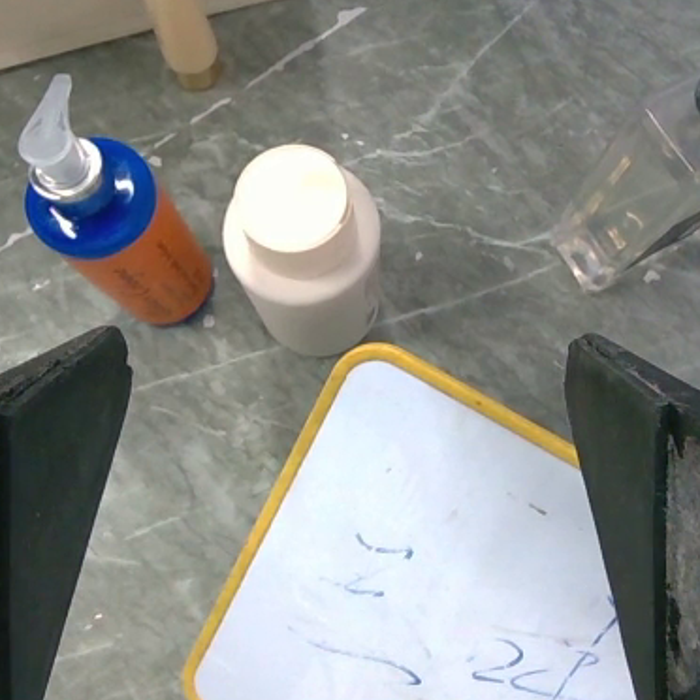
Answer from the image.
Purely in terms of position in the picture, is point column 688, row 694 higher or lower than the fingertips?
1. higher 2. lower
2
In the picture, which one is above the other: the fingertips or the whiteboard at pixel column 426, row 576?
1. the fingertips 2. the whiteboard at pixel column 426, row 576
1
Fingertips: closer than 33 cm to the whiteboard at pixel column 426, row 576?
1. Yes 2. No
1
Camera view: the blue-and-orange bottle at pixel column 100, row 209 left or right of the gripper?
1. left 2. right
1
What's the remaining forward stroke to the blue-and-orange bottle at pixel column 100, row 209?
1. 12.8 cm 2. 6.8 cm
1
